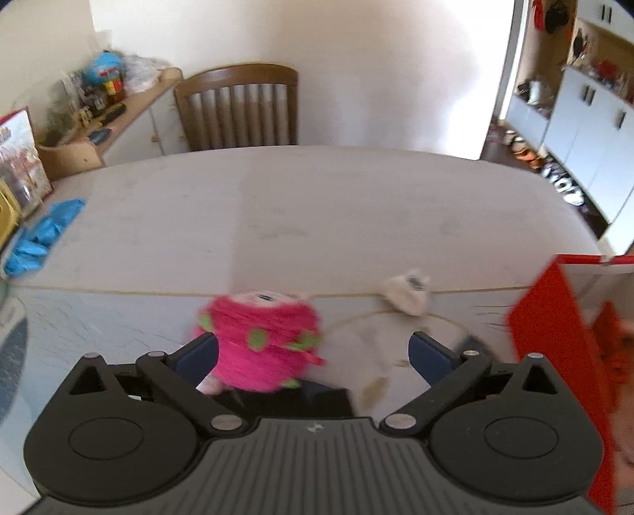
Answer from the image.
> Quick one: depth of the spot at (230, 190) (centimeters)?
42.1
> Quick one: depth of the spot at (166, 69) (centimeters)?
84.0
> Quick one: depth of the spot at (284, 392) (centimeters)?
23.8
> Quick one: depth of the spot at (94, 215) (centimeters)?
40.7
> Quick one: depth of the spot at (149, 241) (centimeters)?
36.2
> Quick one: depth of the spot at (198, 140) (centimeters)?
104.7
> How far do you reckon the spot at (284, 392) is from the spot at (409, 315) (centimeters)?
14.5
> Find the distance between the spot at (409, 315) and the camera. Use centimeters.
29.0
